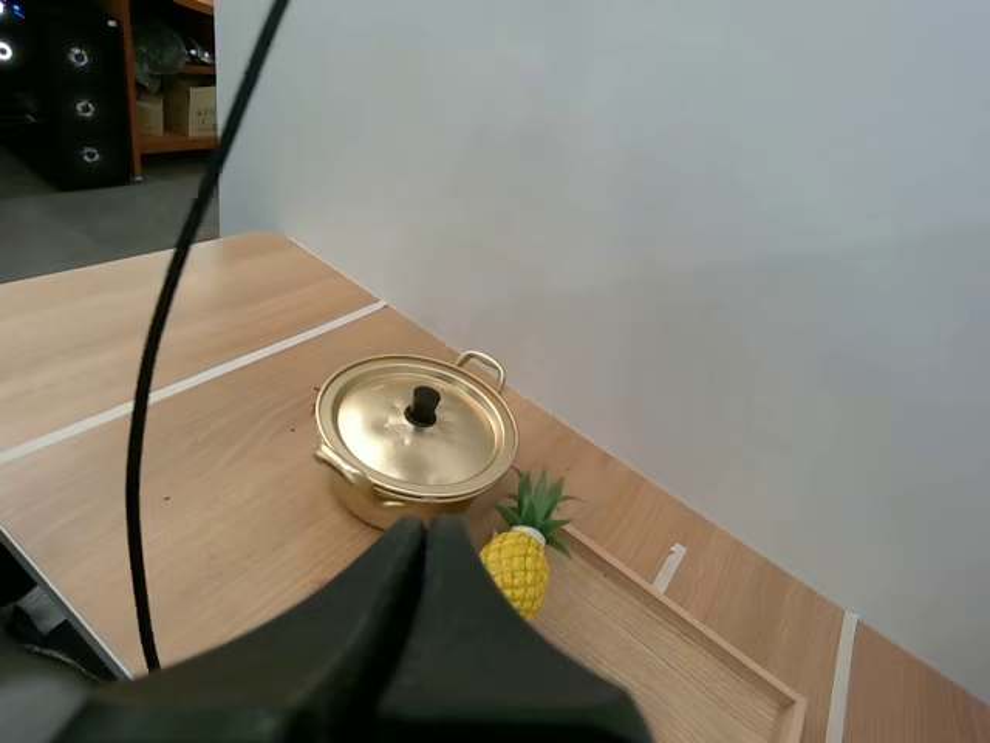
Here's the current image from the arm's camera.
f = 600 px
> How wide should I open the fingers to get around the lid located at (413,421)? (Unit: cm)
around 16.6 cm
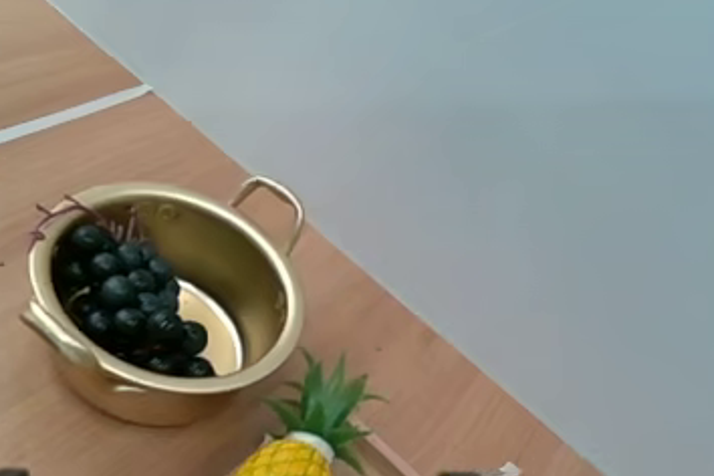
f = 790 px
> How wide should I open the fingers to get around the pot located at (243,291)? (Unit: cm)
around 16.2 cm
